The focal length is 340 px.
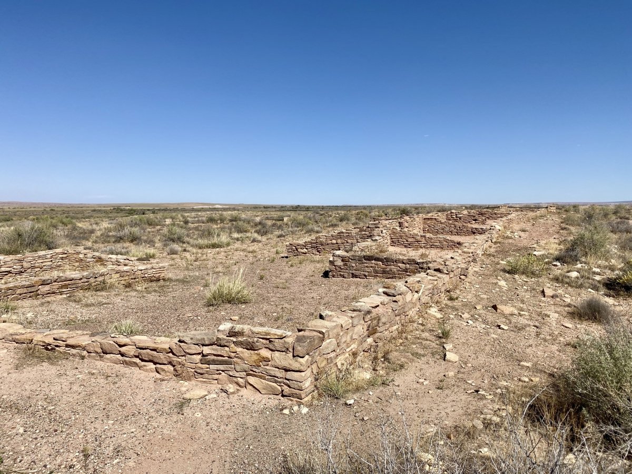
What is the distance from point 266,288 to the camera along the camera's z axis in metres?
8.80

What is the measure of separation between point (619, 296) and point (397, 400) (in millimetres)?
6451

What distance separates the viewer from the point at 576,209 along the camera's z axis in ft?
91.9

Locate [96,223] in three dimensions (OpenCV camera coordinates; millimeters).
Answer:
(-18868, -1155, 29047)

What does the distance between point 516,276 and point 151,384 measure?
28.5 feet

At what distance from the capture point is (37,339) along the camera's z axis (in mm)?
4727

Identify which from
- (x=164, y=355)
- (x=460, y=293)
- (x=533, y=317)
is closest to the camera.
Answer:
(x=164, y=355)

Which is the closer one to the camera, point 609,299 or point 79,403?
point 79,403

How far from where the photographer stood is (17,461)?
2.68 meters

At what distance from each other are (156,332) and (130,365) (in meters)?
1.48

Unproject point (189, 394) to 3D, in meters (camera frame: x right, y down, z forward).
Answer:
(-1.38, 1.72, 3.68)

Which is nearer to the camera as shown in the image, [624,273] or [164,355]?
[164,355]

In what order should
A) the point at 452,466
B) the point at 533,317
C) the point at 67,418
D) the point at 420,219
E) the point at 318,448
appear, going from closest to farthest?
the point at 452,466 → the point at 318,448 → the point at 67,418 → the point at 533,317 → the point at 420,219

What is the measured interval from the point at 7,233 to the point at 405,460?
61.8 ft

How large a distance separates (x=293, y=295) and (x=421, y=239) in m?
7.73

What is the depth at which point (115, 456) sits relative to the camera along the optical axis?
2.77 m

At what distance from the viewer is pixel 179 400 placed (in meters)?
3.62

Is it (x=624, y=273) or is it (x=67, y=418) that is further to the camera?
(x=624, y=273)

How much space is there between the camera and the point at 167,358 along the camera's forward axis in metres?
4.11

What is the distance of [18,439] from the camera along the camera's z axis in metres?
2.94

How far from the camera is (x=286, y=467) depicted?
2.58m

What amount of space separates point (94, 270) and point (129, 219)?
24185mm

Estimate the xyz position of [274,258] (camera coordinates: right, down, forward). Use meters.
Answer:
(-1.63, 0.86, 13.35)
